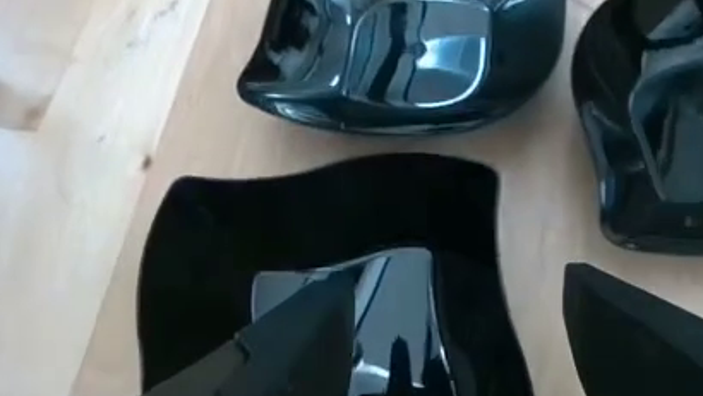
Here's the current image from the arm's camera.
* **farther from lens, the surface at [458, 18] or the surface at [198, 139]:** the surface at [198, 139]
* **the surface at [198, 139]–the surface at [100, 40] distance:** 62 mm
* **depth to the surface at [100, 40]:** 214 mm
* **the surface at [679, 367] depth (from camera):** 65 mm
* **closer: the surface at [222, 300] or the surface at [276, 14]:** the surface at [222, 300]
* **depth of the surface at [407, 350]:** 133 mm
